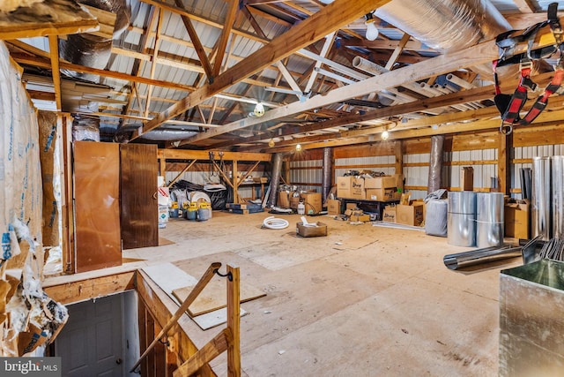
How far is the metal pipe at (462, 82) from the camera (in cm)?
311.6
